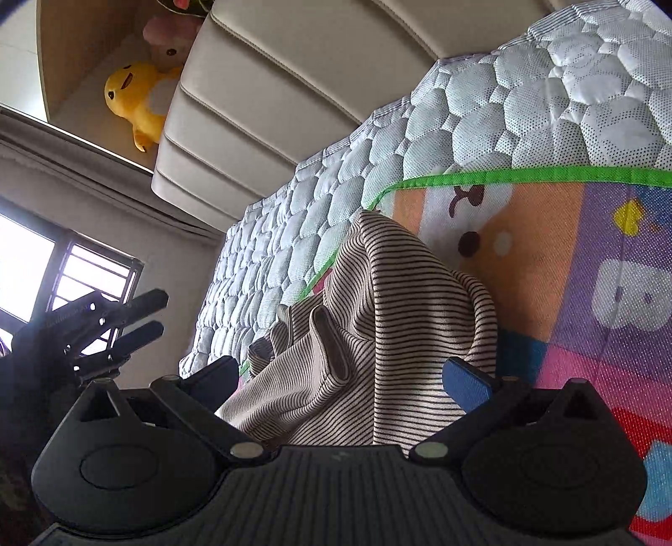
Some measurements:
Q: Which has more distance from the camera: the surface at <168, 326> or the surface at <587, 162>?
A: That would be the surface at <168, 326>.
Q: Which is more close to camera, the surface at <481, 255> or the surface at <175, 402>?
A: The surface at <175, 402> is closer to the camera.
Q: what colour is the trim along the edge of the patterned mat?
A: the trim is bright green.
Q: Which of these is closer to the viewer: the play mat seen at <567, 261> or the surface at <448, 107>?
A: The play mat seen at <567, 261> is closer to the camera.
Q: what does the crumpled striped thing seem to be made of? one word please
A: fabric
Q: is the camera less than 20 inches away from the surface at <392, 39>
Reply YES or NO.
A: YES
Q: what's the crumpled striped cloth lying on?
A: it's lying on a colourful patterned mat spread over the bed.
